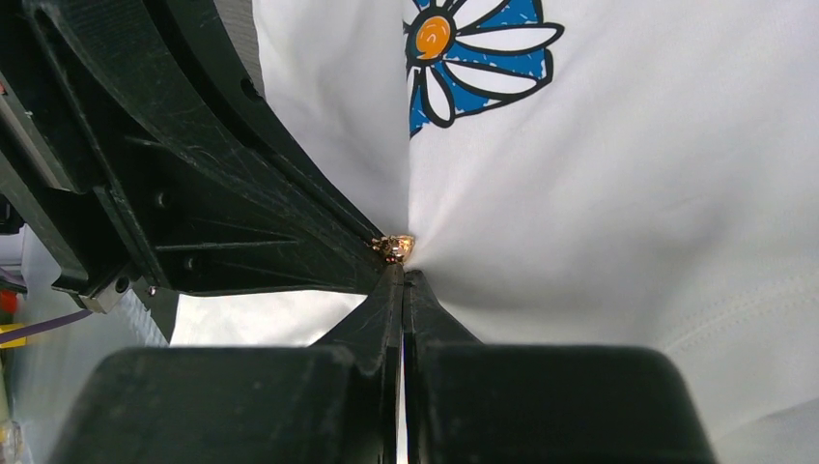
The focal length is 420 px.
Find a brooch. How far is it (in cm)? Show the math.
Position in the image: (394, 247)
Edge pixels: (374, 249), (412, 249)
Apparent size = 412 - 374 = 38 px
Actual size ≈ 1.4 cm
Depth = focal length × actual size / apparent size = 420 × 1.4 / 38 = 15.5 cm
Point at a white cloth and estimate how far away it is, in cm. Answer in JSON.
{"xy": [599, 193], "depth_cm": 13.1}
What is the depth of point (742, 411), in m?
0.114
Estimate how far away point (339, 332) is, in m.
0.090
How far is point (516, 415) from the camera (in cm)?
3.2
